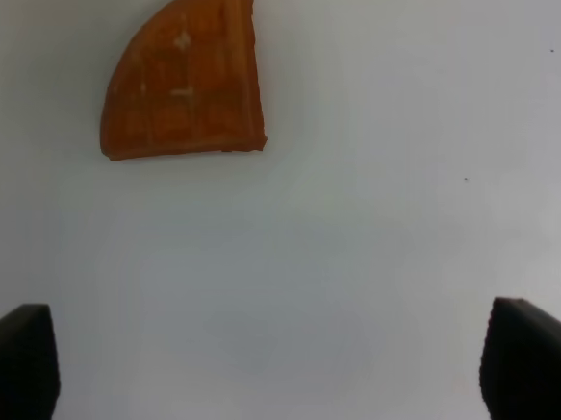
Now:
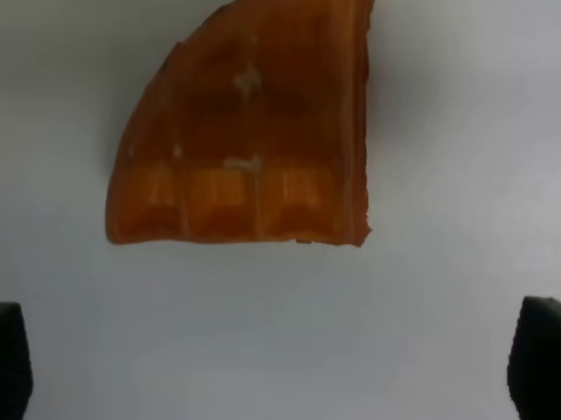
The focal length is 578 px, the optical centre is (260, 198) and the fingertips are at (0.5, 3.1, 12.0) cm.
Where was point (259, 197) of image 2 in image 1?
[193, 111]
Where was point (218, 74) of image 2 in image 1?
[165, 38]
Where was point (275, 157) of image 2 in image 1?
[201, 86]
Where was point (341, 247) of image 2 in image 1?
[249, 153]
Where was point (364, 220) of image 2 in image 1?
[262, 131]
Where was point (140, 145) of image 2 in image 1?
[120, 85]
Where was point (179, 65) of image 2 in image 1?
[143, 35]
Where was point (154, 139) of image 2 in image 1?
[129, 81]
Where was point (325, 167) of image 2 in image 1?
[231, 90]
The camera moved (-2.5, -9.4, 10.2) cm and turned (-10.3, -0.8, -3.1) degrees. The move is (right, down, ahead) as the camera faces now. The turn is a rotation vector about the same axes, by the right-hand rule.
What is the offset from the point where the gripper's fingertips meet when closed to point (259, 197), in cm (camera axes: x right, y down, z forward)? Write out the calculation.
Same point in image 1: (193, 111)
Lens distortion: small
Without the rotation = (193, 111) rotated by (10.3, 0.8, 3.1) degrees = (206, -3)
Disparity in y = -3 - 197 = -200 px
Pixels from centre = -3 - 198 = -201 px
Depth = (focal length · move down - pixels from centre · move ahead) / disparity = (578 · (-9.4) - (-201) · 10.2) / (-200) = (-5433.2 - (-2050.2)) / (-200) = -3383 / (-200) = 16.9 cm
Right of the camera = (x - centre x) · depth / focal length = (259 - 260) · 16.9 / 578 = 0.0 cm
Down from the camera = (y - centre y) · depth / focal length = (197 - 198) · 16.9 / 578 = 0.0 cm
From the fingertips = (right, down, depth) - fingertips = (0.0, 0.0, 16.9) - (0.5, 3.1, 12.0) = (-0.5, -3.1, 4.9) cm
Would the fingertips close on that exact spot? no
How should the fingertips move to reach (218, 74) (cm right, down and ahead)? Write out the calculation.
Same point in image 1: (165, 38)
Lens distortion: small
Without the rotation = (165, 38) rotated by (10.3, 0.8, 3.1) degrees = (179, -86)
Disparity in y = -86 - 74 = -160 px
Pixels from centre = -86 - 198 = -284 px
Depth = (focal length · move down - pixels from centre · move ahead) / disparity = (578 · (-9.4) - (-284) · 10.2) / (-160) = (-5433.2 - (-2896.8)) / (-160) = -2536.4 / (-160) = 15.9 cm
Right of the camera = (x - centre x) · depth / focal length = (218 - 260) · 15.9 / 578 = -1.2 cm
Down from the camera = (y - centre y) · depth / focal length = (74 - 198) · 15.9 / 578 = -3.4 cm
From the fingertips = (right, down, depth) - fingertips = (-1.2, -3.4, 15.9) - (0.5, 3.1, 12.0) = (-1.7, -6.5, 3.9) cm
Would the fingertips close on that exact spot? no
